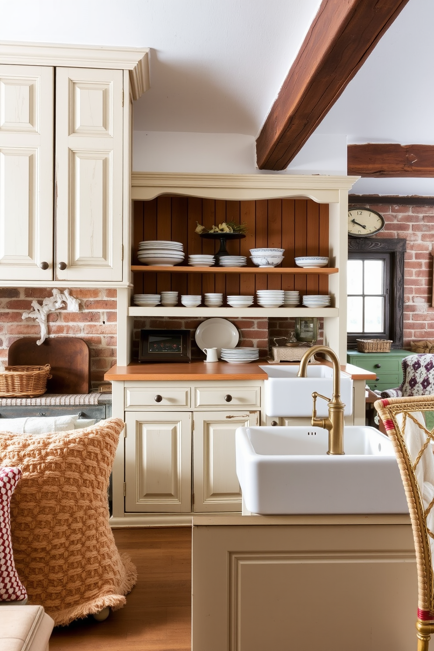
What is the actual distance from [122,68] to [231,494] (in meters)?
2.33

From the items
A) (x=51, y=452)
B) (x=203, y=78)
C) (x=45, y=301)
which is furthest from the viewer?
(x=45, y=301)

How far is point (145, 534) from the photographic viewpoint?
103 inches

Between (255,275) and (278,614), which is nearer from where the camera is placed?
(278,614)

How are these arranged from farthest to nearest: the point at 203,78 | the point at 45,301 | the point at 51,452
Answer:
the point at 45,301
the point at 203,78
the point at 51,452

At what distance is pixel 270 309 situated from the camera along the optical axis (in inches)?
120

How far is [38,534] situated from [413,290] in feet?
15.1

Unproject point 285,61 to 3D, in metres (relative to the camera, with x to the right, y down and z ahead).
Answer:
(0.33, -1.27, 2.36)

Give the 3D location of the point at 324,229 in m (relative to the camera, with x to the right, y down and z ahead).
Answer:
(0.74, -0.66, 3.37)

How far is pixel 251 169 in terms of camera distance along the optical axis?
131 inches

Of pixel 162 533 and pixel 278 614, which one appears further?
pixel 162 533

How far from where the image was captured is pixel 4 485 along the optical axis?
59.6 inches

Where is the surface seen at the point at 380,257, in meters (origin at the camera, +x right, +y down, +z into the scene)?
(1.76, -0.72, 5.24)

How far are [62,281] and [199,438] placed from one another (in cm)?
112

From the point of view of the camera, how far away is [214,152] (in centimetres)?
332

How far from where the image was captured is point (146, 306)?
9.82 feet

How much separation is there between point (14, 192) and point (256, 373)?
1.58 m

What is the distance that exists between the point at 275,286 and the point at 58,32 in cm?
192

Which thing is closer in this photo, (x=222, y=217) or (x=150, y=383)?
(x=150, y=383)

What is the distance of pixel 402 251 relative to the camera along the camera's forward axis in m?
5.19

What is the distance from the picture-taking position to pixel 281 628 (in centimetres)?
116

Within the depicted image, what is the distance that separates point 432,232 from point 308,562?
15.8 ft

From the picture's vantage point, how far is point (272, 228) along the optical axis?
3344 millimetres
